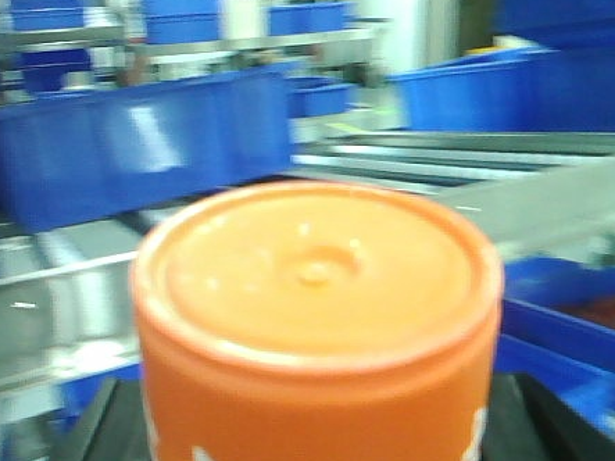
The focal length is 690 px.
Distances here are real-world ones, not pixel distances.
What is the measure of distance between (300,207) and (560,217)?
0.822 meters

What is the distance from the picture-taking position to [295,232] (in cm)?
9.2

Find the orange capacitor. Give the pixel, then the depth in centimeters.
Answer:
(321, 383), 7.0 centimeters

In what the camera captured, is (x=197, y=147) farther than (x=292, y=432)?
Yes

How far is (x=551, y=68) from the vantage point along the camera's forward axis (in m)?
1.346

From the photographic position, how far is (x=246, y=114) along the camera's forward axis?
112.4cm

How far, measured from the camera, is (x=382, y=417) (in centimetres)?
7.2

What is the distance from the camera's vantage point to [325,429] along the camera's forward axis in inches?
2.83

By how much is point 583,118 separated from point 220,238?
135.4 cm

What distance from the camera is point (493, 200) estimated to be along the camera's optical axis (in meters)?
0.810

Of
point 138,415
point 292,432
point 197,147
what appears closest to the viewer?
point 292,432

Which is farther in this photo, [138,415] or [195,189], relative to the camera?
[195,189]

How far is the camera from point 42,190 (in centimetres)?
94.4

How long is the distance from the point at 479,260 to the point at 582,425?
3.3 centimetres

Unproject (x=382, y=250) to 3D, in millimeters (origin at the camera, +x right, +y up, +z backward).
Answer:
(10, -3, -89)

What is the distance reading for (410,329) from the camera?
0.245ft

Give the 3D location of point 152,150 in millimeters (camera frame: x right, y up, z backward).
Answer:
(-231, 119, -1022)
